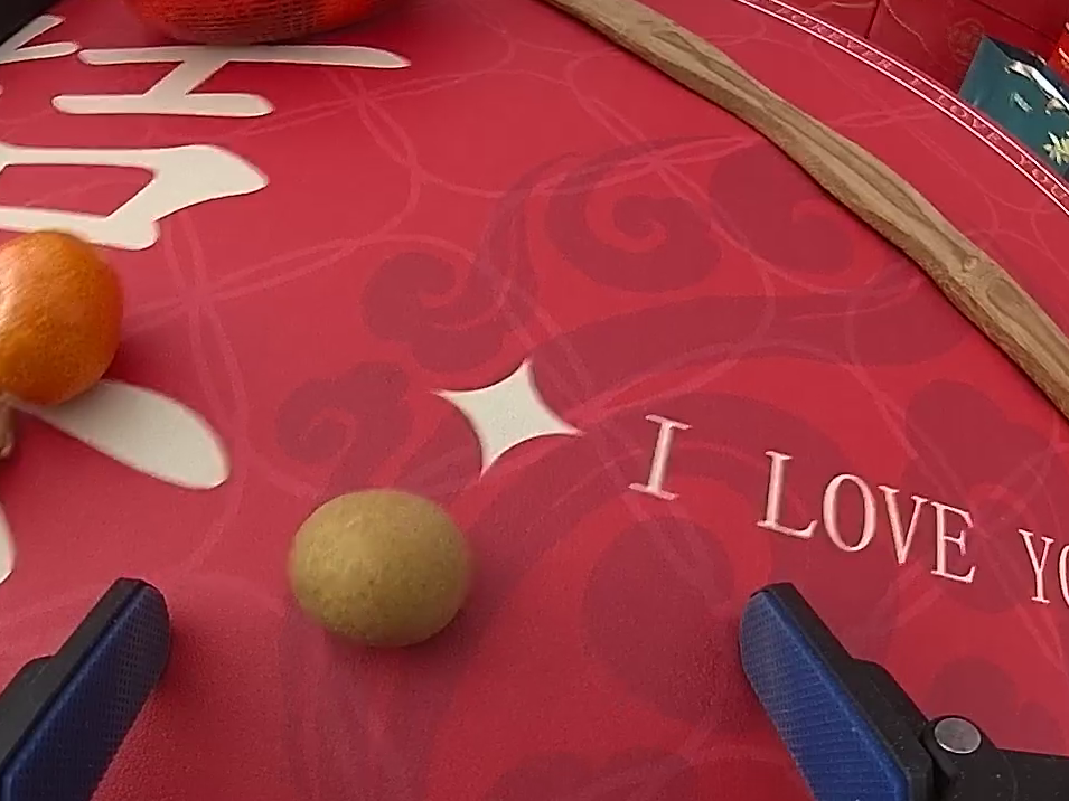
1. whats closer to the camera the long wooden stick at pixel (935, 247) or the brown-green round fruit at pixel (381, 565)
The brown-green round fruit
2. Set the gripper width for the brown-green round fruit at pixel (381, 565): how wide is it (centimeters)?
About 2.8 cm
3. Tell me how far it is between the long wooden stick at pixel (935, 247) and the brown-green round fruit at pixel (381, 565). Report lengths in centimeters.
About 17.8 cm
